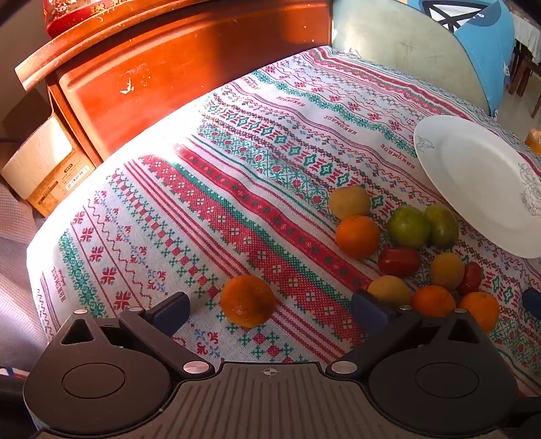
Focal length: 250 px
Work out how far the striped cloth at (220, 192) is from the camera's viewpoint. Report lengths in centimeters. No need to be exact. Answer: 20 cm
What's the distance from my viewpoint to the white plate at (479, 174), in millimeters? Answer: 194 mm
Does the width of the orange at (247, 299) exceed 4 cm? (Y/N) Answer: N
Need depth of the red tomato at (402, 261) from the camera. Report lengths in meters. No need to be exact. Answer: 0.15 m
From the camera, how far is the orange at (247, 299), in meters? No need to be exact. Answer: 0.13 m
